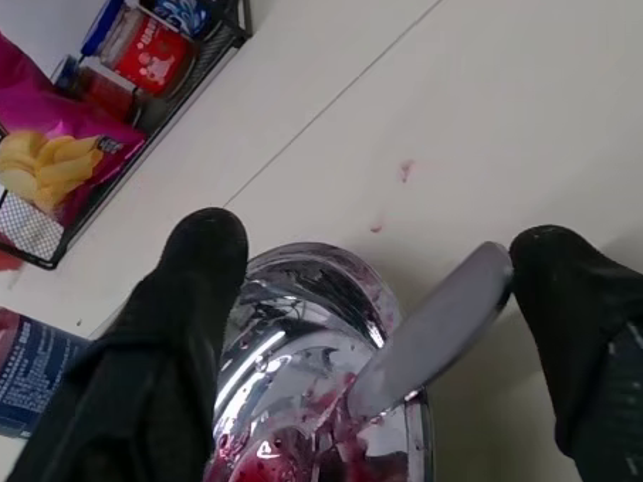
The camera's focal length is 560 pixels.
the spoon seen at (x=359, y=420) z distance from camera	13.1 cm
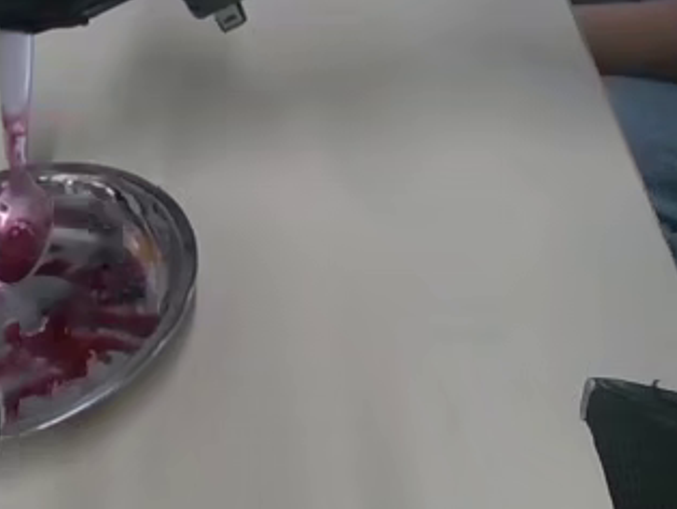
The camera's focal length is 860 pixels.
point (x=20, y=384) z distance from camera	28.0 cm
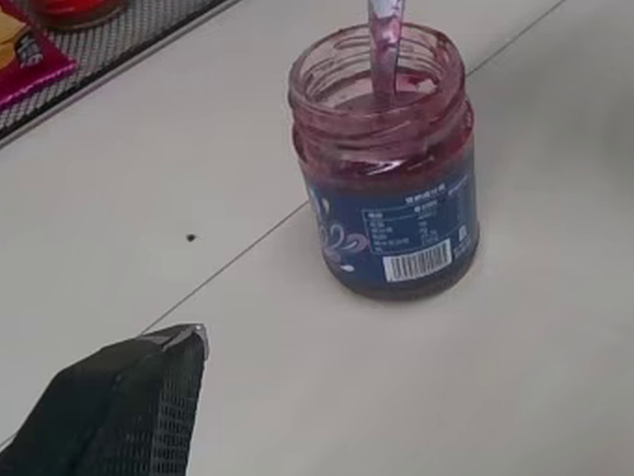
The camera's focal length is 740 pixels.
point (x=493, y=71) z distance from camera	35.2 cm
